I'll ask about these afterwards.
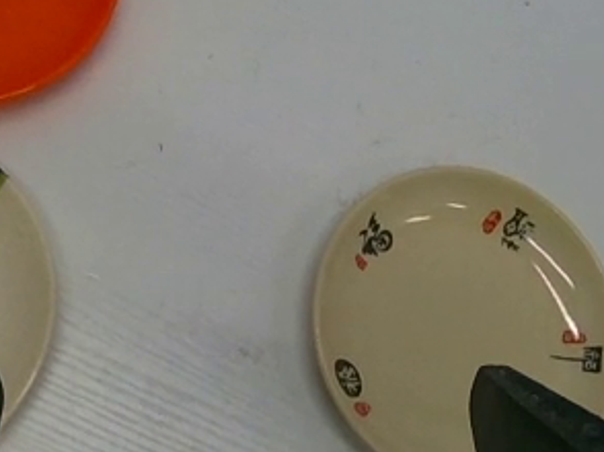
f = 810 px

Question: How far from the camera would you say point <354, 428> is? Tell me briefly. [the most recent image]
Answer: 33 centimetres, roughly.

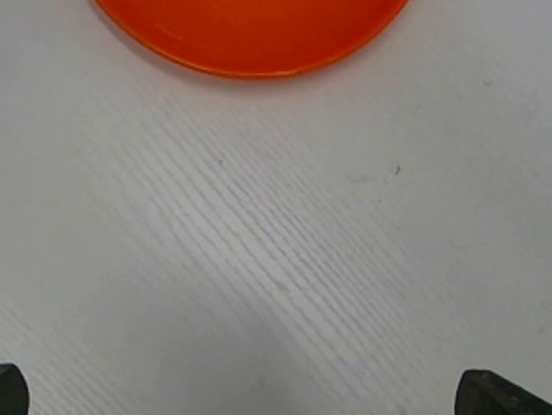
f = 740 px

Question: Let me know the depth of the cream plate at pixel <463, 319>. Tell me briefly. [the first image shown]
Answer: Estimated at 38 centimetres.

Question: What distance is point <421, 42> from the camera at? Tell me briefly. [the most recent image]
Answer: It's roughly 32 centimetres from the lens.

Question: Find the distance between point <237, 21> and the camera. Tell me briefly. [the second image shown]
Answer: I'd say 31 centimetres.

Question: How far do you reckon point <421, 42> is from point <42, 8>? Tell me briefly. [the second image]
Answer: Close to 16 centimetres.

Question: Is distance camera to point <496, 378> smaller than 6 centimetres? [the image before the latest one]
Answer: No

